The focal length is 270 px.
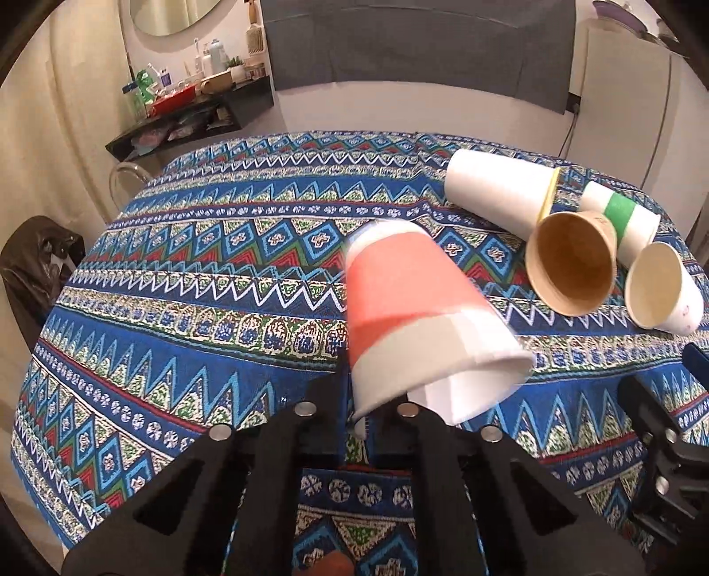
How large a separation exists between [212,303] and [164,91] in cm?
113.8

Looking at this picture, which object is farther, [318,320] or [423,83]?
[423,83]

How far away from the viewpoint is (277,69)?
0.738 metres

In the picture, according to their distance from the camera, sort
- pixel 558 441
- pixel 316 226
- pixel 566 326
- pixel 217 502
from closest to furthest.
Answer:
pixel 217 502
pixel 558 441
pixel 566 326
pixel 316 226

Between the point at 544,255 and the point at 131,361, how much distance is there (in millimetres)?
315

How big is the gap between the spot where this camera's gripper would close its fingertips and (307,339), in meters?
0.036

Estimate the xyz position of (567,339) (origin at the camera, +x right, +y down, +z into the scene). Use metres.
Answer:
(0.146, 0.035, 0.141)

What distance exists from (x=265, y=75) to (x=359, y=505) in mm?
1147

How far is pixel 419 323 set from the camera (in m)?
0.087

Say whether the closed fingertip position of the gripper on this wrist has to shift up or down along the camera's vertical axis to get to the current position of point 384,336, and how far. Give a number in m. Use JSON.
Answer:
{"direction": "up", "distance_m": 0.018}

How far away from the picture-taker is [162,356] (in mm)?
149

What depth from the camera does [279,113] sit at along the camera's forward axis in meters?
0.886

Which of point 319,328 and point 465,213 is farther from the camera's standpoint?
point 465,213

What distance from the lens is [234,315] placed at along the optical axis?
16.7 centimetres

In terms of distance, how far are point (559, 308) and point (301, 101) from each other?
1056 millimetres

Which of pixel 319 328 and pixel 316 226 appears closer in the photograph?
pixel 319 328

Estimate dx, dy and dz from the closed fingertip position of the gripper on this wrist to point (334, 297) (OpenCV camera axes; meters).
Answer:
(-0.011, -0.030, 0.044)

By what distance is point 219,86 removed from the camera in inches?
22.78

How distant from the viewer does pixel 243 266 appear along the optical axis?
0.197m

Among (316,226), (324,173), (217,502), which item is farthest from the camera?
(324,173)

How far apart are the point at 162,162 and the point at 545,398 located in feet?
4.592

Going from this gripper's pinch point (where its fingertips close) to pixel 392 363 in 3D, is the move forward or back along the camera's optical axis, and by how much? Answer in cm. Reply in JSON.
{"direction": "back", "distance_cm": 4.7}

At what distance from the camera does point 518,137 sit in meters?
0.825

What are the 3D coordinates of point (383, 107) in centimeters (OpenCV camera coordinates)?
(11.2, -66.1, 83.7)

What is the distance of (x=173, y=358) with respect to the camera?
5.82 inches

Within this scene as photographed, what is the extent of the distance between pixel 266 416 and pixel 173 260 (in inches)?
6.66

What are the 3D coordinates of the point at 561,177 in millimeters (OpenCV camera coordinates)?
(307, -163, 289)
